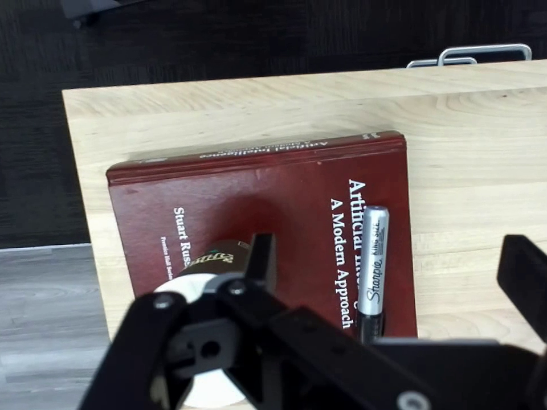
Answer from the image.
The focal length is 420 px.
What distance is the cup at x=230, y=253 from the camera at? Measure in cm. I'd estimate 30.8 cm.
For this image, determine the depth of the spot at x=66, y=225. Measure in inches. I'd say 52.4 in.
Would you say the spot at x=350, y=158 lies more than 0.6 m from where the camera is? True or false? false
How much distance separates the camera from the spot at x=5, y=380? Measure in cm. That's 147.4 cm.
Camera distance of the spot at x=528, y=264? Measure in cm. Close to 13.4 cm.
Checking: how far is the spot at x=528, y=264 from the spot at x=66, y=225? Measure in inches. Estimated: 54.9 in.
